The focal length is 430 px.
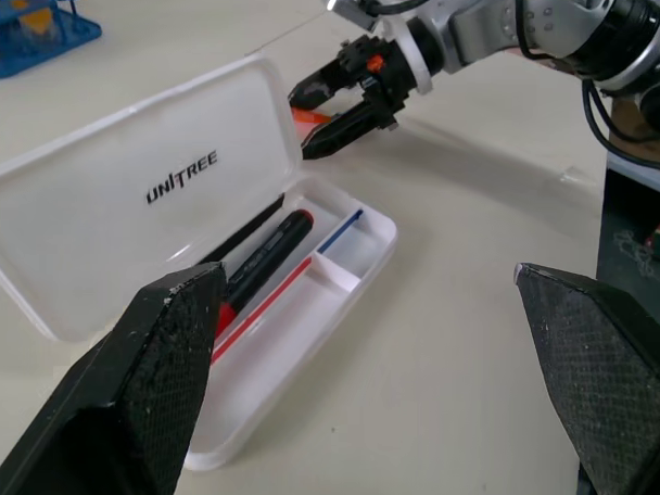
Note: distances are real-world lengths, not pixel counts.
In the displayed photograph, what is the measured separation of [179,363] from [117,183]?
17.0 cm

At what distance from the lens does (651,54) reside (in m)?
0.296

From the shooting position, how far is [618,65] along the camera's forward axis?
0.306 metres

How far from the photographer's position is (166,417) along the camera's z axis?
69mm

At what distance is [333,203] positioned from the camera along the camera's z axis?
0.324 m

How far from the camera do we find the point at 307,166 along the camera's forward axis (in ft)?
1.169

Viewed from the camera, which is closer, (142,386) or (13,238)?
(142,386)

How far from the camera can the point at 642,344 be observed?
0.063 meters

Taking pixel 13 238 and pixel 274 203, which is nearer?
pixel 13 238

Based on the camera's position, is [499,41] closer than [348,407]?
No

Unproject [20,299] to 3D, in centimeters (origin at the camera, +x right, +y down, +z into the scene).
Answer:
(-13.6, 2.3, 18.8)

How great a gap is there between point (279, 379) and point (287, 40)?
1.344 feet

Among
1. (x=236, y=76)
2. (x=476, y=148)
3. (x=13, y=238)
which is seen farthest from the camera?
(x=476, y=148)

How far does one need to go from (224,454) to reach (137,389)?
160 mm

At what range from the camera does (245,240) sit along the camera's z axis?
0.286m

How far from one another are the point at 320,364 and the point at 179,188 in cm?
12.8

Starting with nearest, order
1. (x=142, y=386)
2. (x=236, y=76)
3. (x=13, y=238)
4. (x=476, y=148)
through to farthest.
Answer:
1. (x=142, y=386)
2. (x=13, y=238)
3. (x=236, y=76)
4. (x=476, y=148)

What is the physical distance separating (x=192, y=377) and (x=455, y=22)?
0.323m

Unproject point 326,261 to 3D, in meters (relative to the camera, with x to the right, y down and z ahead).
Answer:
(-0.002, 0.008, 0.272)

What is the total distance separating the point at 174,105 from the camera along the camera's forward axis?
232 mm

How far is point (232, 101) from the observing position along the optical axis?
0.865 ft

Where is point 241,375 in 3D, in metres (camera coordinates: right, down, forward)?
(-0.048, 0.069, 0.233)

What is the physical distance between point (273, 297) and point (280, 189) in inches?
3.69
